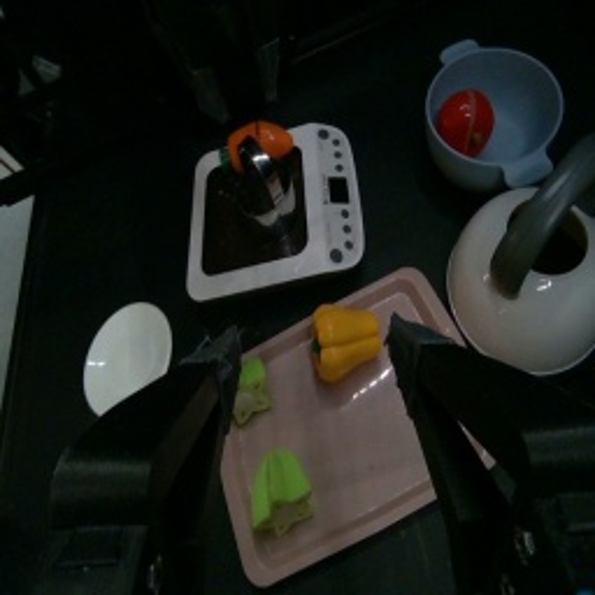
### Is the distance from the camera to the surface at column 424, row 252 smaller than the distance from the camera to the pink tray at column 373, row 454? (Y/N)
N

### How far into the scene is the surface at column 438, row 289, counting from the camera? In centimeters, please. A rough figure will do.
Estimated at 34 centimeters.

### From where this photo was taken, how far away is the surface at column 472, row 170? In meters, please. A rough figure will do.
Roughly 0.33 meters from the viewpoint.

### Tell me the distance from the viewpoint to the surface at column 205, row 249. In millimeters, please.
Close to 377 millimeters.

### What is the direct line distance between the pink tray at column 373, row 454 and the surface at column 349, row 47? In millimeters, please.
Roughly 421 millimeters in a straight line.

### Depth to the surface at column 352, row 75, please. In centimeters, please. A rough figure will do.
Roughly 49 centimeters from the viewpoint.

